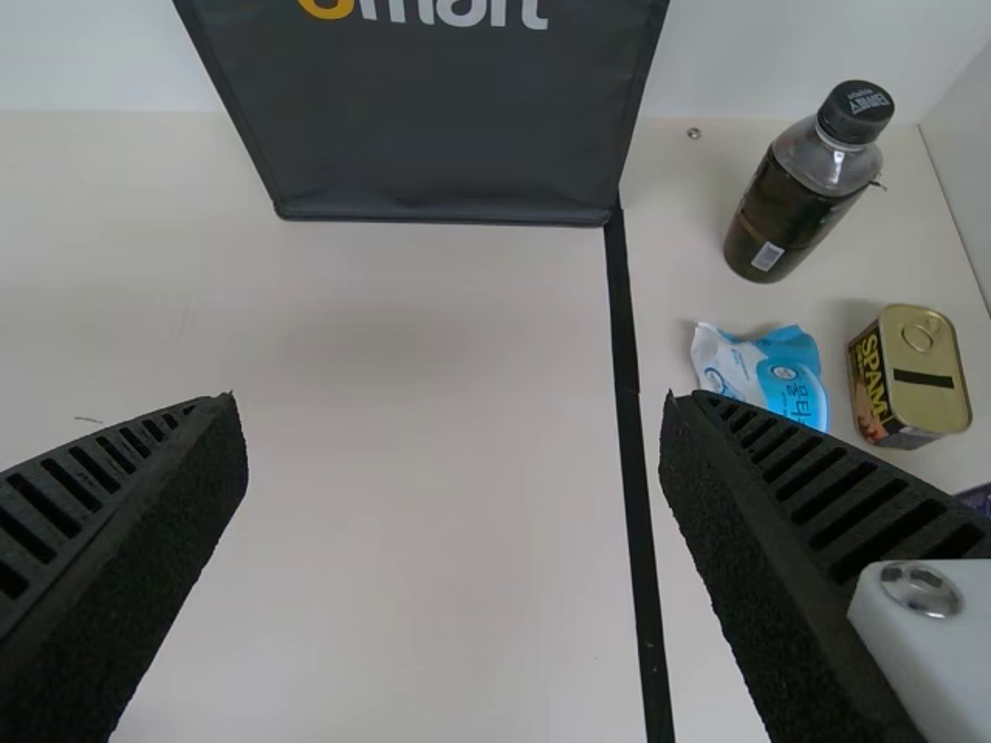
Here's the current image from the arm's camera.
Query: For the log: distance between the blue-white packet at (x=771, y=370) and the bottle at (x=816, y=169) in m? Leave out the unit.
Result: 0.143
Query: how far away is the black strip at (x=617, y=270) from the camera in this shot
[m] Leave out the unit.
Result: 0.530
Query: Let's figure out how wide the bottle at (x=816, y=169) is. [m] Leave out the unit.
Result: 0.073
Query: The bottle at (x=816, y=169) and the can at (x=906, y=370): which is the larger item?
Result: bottle
